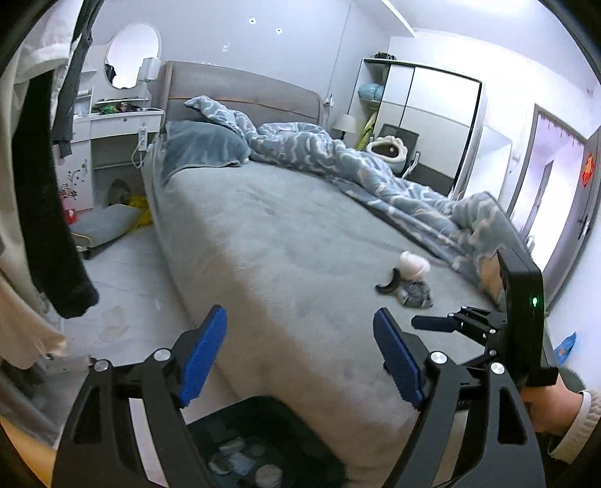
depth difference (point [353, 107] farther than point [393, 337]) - 2331 mm
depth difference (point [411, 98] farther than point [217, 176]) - 1128 mm
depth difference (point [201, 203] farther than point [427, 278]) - 128 mm
